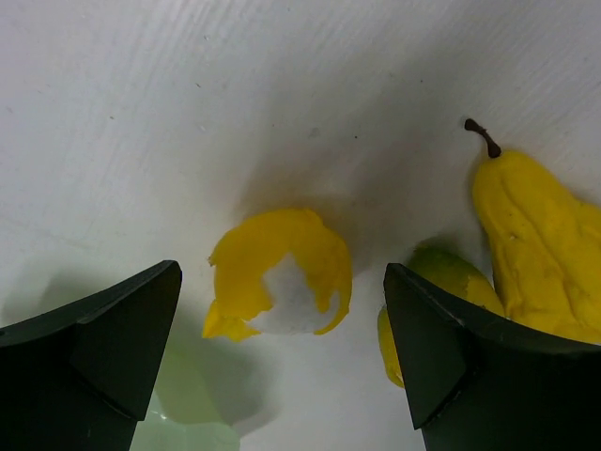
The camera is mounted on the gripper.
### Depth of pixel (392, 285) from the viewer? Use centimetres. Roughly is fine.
14 centimetres

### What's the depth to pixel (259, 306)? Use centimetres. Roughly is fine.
16 centimetres

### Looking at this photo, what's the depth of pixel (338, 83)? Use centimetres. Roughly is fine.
16 centimetres

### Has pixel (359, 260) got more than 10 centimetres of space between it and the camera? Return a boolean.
true

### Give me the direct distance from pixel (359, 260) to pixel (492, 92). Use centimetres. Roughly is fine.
11 centimetres

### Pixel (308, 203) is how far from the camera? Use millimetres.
193 millimetres

